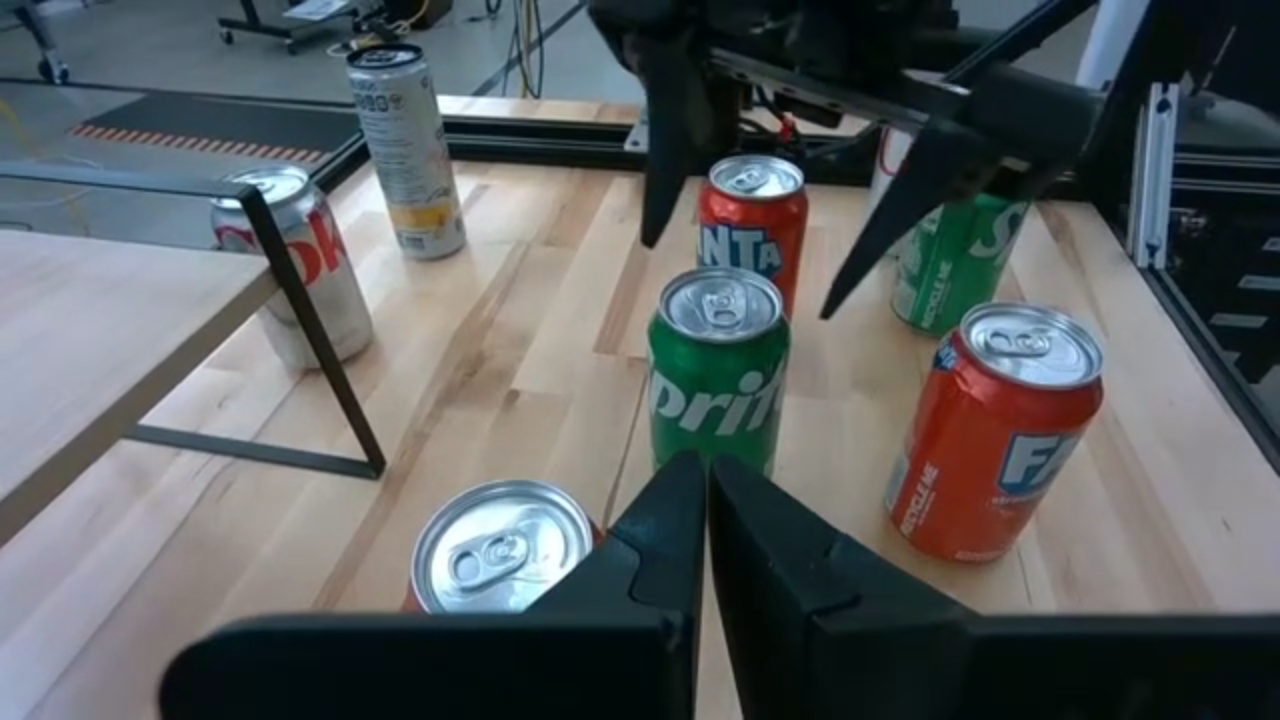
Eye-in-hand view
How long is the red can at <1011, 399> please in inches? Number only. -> 5.0
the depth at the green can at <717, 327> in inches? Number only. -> 10.8
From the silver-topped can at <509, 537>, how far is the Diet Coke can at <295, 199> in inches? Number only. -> 11.1
